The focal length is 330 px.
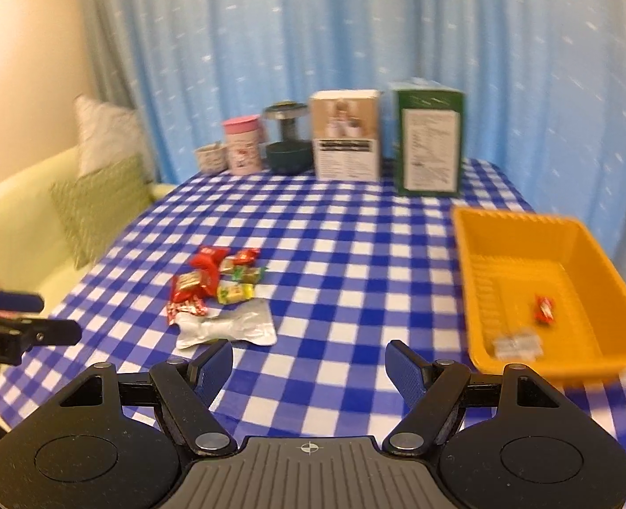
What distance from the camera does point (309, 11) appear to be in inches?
30.02

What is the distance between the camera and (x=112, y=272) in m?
0.489

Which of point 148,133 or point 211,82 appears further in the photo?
point 148,133

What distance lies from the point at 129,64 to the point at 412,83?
1267 millimetres

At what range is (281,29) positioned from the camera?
2.716ft

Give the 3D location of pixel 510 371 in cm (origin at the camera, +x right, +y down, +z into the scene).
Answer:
(5.6, 3.3, 7.8)

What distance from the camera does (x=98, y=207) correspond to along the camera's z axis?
111.3cm

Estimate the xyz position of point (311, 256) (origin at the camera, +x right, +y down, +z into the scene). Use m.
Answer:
(-0.002, 0.002, 0.468)

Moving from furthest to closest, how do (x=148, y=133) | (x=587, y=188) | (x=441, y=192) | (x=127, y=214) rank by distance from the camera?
(x=148, y=133), (x=127, y=214), (x=587, y=188), (x=441, y=192)

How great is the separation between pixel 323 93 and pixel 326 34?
1.038ft

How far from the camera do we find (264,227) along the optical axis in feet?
1.800

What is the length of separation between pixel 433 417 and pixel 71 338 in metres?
0.228

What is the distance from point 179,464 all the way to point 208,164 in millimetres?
844

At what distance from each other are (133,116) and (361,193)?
127.2cm

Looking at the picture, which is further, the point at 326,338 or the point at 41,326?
the point at 326,338

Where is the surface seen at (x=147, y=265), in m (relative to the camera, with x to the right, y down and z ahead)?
(-0.268, 0.016, 0.492)

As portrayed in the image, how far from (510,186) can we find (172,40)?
1286 mm

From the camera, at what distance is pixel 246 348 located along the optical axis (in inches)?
13.32

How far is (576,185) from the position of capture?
2.227 ft

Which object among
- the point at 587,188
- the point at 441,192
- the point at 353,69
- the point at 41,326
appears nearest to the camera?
the point at 41,326

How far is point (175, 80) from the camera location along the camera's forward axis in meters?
1.149

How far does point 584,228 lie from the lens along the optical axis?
350mm

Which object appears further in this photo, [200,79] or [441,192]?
[200,79]
